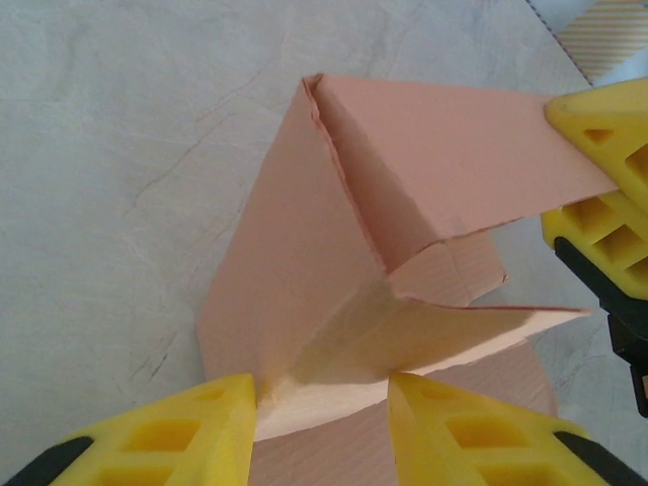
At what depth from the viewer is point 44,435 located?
10.8 centimetres

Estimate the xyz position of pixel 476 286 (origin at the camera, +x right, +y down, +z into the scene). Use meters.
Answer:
(0.092, 0.024, 0.232)

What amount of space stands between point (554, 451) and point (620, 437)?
0.27 metres

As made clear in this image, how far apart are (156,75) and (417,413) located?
0.547ft

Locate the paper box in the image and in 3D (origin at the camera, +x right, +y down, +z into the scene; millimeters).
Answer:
(305, 253), at (-2, 2, 75)

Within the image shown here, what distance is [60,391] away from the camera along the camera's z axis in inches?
4.47

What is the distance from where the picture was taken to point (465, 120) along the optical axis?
0.08 metres

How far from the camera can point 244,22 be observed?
0.21m

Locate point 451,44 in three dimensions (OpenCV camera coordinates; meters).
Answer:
(0.112, -0.170, 0.334)

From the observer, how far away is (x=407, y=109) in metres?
0.08

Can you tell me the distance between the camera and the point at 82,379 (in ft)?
0.39

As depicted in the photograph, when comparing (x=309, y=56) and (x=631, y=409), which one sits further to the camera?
(x=631, y=409)

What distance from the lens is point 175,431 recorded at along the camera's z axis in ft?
0.23

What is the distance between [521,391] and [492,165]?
0.19m

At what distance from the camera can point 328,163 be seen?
0.221 ft

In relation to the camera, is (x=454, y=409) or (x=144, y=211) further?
(x=144, y=211)

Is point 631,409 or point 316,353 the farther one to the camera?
point 631,409

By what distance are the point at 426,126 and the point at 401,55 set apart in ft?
0.79
